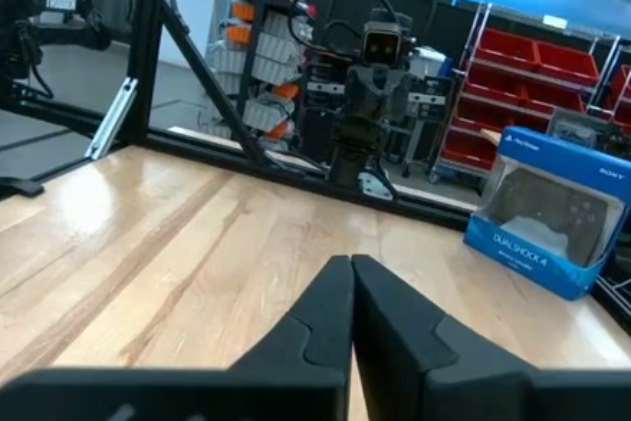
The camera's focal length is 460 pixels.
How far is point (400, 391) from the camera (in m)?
0.066
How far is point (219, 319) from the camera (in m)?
0.388
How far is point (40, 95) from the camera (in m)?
0.819
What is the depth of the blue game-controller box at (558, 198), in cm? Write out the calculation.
Real size ≈ 18.5 cm
Endpoints: (529, 277), (578, 145)
Apparent size = sqrt((578 - 529)^2 + (277 - 145)^2) = 141 px
Depth = focal length * real size / apparent size = 460 * 18.5 / 141 = 60.4 cm
